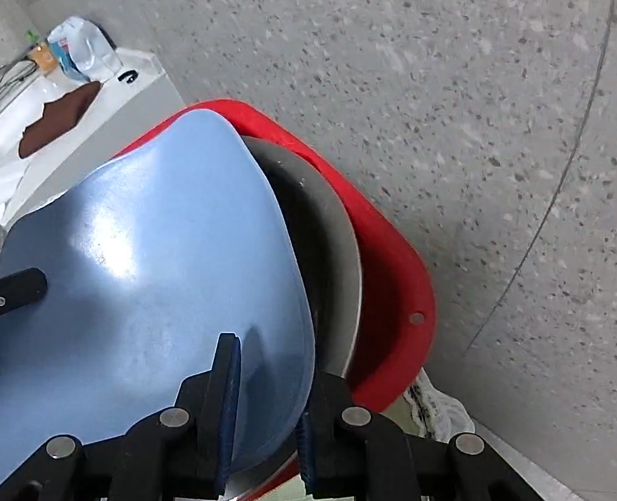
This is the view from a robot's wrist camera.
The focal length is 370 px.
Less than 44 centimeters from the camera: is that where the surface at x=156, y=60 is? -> nope
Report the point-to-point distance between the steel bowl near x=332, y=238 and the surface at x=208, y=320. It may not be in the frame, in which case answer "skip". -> 5.7 centimeters
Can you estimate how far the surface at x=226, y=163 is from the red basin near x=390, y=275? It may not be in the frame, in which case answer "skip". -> 8.0 centimeters
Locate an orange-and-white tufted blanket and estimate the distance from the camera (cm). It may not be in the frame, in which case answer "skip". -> skip
